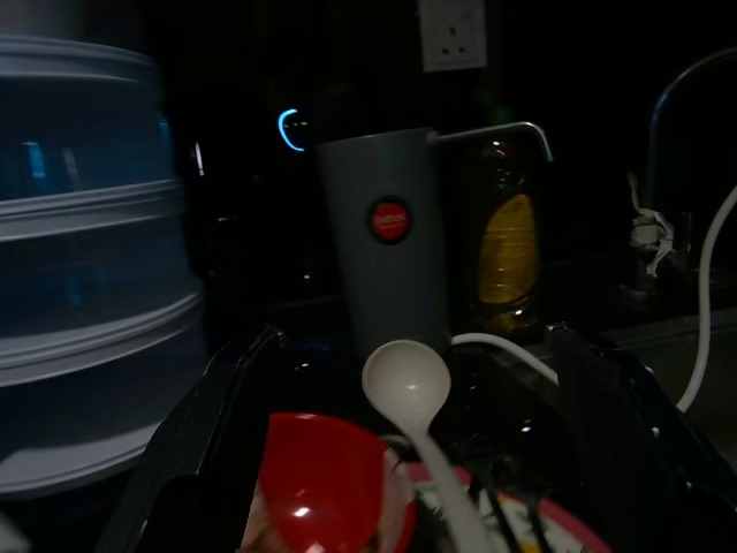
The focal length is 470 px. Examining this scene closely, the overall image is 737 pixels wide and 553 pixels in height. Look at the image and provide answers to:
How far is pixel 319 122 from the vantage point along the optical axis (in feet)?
1.81

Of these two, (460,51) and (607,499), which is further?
(460,51)

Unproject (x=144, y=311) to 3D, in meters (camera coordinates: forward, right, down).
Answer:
(0.380, -0.184, 0.030)

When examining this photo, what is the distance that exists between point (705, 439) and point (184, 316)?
1.246 ft

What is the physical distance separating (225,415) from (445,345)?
18.07 inches

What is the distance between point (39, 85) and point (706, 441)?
0.39m

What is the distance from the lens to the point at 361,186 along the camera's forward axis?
0.45 m

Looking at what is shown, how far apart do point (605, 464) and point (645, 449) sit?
13mm

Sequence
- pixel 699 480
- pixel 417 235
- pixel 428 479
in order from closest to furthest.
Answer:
pixel 699 480
pixel 428 479
pixel 417 235

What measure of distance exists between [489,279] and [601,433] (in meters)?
0.51

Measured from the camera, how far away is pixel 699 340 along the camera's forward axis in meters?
0.57

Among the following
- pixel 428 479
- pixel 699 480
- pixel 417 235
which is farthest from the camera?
pixel 417 235

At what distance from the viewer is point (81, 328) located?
1.165 feet

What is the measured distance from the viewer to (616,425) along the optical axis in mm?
77

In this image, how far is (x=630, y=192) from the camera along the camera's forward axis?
63.0 centimetres

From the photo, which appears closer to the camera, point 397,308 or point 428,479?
point 428,479

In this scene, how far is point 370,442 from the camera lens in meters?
0.25

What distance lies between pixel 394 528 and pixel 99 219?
0.913 ft

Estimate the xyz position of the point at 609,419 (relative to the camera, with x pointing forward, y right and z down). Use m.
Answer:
(0.079, 0.040, 0.025)

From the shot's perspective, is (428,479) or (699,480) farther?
(428,479)

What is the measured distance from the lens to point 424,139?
17.61 inches

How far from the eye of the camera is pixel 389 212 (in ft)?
1.47

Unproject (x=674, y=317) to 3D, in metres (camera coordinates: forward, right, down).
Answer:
(0.594, 0.387, 0.055)
